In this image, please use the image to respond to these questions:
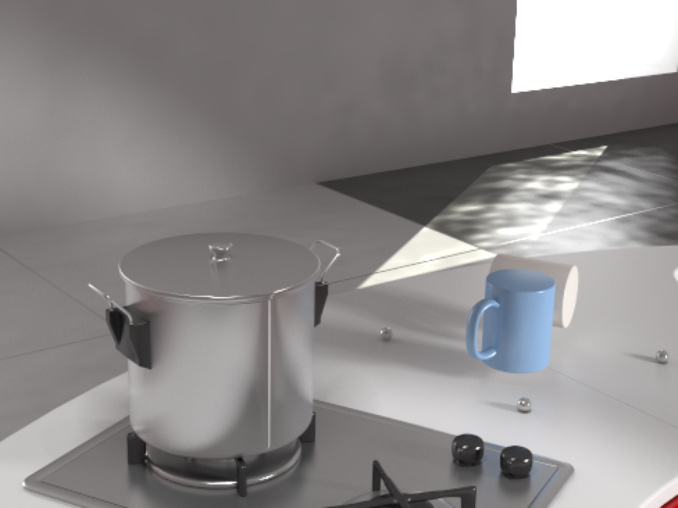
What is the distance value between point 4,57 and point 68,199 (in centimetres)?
61

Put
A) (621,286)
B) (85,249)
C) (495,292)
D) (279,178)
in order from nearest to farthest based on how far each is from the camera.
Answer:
(495,292)
(621,286)
(85,249)
(279,178)

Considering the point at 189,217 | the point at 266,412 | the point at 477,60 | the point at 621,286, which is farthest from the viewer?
the point at 477,60

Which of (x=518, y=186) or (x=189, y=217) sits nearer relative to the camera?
(x=189, y=217)

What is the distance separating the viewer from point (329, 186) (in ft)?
18.0

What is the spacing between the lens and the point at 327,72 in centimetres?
542

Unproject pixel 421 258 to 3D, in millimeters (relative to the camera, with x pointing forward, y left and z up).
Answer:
(4572, -308, -18)

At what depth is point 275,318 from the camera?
3.71 ft

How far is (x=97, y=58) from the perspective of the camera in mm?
4767

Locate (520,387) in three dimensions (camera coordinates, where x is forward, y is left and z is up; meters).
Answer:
(1.41, -0.21, -0.15)

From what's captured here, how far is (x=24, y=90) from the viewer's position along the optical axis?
4.63 m

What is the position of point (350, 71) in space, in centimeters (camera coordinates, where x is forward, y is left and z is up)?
(549, -5, 81)

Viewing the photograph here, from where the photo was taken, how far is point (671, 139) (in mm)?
6568

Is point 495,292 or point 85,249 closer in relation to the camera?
point 495,292

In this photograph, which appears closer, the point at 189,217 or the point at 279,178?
the point at 189,217

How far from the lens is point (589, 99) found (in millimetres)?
6480

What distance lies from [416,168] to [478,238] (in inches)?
42.5

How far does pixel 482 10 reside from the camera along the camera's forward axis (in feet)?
19.2

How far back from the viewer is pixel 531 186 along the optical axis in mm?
5575

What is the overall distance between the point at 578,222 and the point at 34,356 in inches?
93.4

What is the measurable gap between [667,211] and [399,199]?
1.16 metres

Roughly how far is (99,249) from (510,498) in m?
3.61

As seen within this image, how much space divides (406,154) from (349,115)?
409mm
